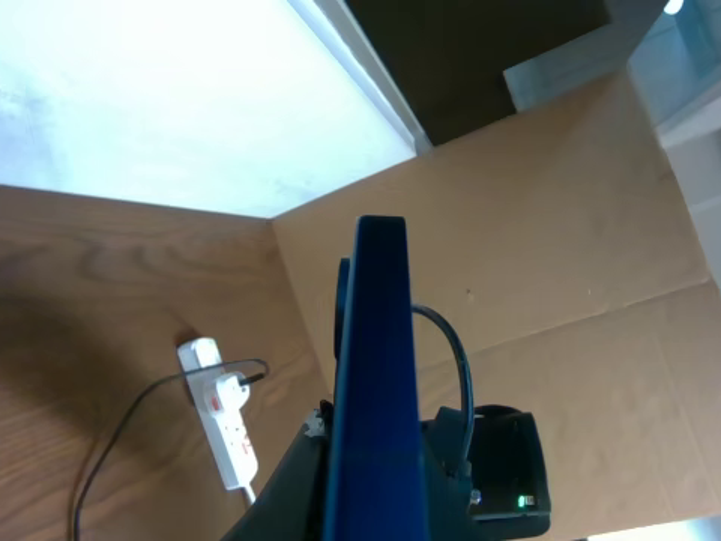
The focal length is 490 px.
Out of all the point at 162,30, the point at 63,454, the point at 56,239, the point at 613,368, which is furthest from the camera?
the point at 613,368

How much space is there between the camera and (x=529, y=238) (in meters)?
0.91

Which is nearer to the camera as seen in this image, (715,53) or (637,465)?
(637,465)

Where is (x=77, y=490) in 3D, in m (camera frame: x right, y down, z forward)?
(-0.268, 0.208, 0.461)

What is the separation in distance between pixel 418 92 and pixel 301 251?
0.48 meters

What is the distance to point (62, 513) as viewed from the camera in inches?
17.32

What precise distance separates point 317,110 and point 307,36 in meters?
0.17

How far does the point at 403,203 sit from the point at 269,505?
94.6 cm

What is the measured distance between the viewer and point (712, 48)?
2.40m

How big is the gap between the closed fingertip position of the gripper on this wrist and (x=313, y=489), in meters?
0.03

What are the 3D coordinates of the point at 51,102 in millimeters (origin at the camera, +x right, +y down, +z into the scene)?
(-249, -135, 393)

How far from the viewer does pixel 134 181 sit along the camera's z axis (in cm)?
61.1

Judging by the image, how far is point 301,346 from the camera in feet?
3.38

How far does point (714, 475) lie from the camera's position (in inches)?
33.64

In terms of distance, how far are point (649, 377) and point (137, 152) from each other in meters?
0.90

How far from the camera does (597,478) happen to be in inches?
36.21

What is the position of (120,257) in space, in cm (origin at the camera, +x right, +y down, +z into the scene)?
(-30.5, -1.6, 62.2)

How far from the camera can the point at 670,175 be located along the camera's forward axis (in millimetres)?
823

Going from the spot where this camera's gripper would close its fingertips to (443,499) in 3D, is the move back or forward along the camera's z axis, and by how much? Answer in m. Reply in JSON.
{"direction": "back", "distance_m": 0.032}

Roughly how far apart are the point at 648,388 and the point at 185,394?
79.3 centimetres

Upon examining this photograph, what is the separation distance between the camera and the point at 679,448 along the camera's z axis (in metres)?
0.87

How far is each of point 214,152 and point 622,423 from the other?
0.85 meters

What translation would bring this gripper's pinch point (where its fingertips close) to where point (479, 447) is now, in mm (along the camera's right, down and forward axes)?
(66, 64, 174)

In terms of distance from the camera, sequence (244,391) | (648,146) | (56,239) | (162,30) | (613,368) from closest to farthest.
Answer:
(162,30), (56,239), (244,391), (648,146), (613,368)

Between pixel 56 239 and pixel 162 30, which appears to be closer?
pixel 162 30

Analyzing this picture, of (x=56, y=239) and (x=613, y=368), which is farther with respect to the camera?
(x=613, y=368)

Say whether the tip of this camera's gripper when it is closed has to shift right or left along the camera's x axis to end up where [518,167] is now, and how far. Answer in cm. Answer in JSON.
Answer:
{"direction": "right", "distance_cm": 29.5}
